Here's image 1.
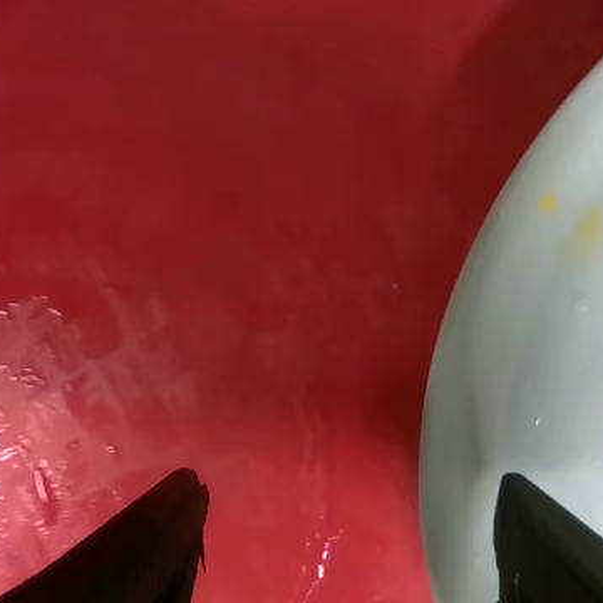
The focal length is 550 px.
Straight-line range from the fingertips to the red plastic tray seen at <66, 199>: 3.5 inches.
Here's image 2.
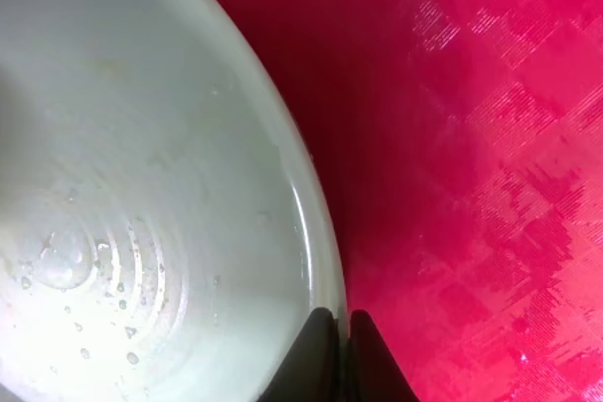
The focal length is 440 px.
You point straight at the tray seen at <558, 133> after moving 1.7 inches right and 1.7 inches up.
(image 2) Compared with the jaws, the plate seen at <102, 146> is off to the left.
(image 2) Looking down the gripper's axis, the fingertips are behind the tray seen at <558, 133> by 0.4 inches.
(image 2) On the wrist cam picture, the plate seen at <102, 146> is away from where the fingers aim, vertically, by 1.2 inches up.
